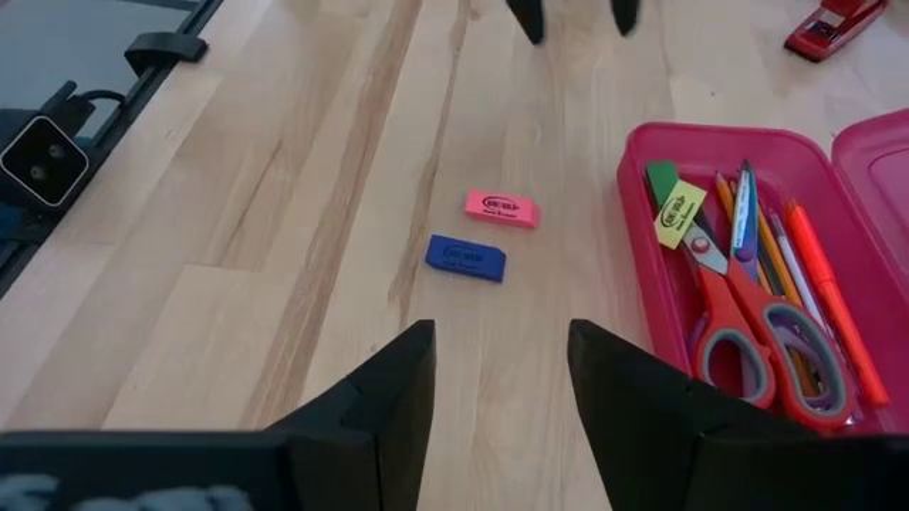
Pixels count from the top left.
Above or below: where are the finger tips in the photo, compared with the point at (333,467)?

above

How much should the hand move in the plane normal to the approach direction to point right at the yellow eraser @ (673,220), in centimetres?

13.0 to the right and 2.6 down

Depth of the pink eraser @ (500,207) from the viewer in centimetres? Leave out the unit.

31.4

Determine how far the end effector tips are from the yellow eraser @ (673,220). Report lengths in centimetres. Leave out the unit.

23.4

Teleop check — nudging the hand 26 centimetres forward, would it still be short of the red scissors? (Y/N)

N

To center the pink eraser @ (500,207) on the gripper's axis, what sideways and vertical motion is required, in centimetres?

1.8 to the right and 2.2 down

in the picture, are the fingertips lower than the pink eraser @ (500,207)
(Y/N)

Y

